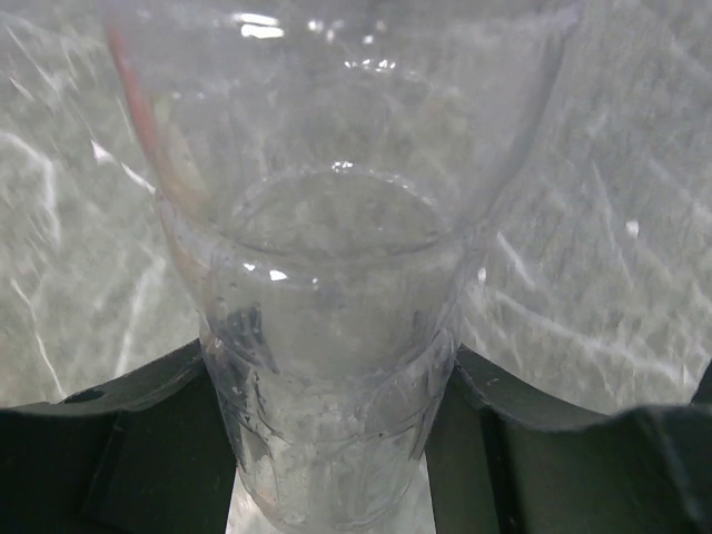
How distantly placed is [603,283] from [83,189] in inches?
14.39

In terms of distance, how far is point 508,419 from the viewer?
66 millimetres

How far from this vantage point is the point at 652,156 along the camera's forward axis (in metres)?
0.303

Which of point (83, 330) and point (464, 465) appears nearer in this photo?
point (464, 465)

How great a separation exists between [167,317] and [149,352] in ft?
0.077

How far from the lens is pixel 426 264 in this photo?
10.95 inches

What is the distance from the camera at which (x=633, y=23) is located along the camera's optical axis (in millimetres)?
351

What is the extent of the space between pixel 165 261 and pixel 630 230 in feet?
1.017

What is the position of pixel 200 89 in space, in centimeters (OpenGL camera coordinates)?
(-12.3, 14.4, -34.5)

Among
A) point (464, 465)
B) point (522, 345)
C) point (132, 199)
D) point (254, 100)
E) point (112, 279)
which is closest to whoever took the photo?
point (464, 465)

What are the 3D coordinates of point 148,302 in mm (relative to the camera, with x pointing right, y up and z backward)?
(-134, -21, -283)

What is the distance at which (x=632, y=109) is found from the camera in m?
0.320

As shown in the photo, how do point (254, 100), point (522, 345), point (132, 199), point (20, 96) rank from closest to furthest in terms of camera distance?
point (522, 345)
point (132, 199)
point (254, 100)
point (20, 96)

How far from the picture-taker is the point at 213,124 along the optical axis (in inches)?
13.07

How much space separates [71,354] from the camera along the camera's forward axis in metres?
0.272

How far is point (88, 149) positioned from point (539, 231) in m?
0.337

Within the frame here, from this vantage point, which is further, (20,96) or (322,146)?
(20,96)

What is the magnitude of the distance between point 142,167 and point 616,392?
35.0 centimetres

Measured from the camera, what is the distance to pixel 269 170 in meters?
0.316

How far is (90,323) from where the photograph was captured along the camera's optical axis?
0.279 metres

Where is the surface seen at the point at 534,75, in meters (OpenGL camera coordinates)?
(0.138, 0.149, -0.330)

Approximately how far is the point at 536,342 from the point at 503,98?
0.180 m

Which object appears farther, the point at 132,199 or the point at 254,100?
the point at 254,100
